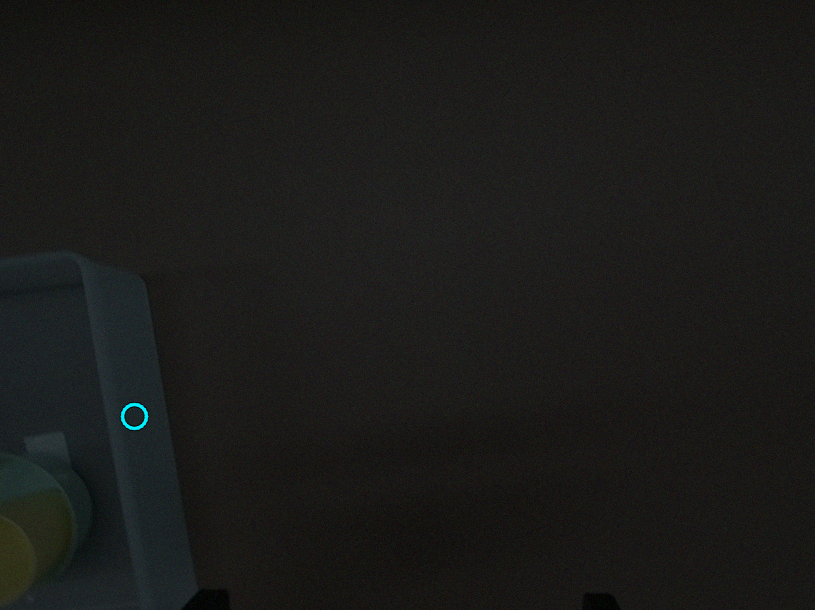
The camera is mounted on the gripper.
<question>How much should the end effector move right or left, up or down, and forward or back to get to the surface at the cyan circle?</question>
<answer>The move is 0.224 m to the left, 0.007 m up and 0.282 m forward.</answer>
